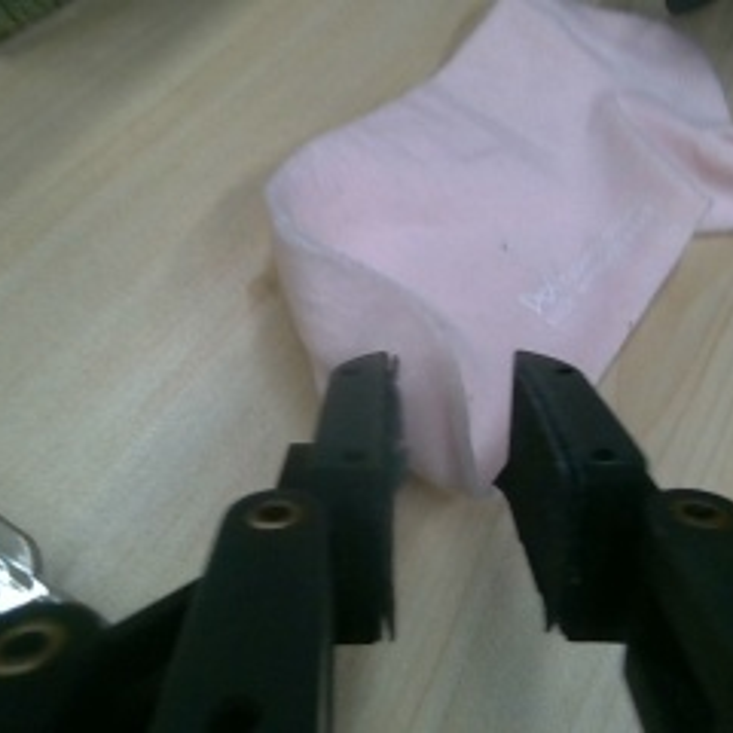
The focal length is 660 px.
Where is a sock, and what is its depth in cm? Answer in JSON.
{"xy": [536, 200], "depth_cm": 16.0}
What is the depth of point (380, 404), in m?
0.083
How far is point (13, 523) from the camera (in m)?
0.101
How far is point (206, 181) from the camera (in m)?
0.139
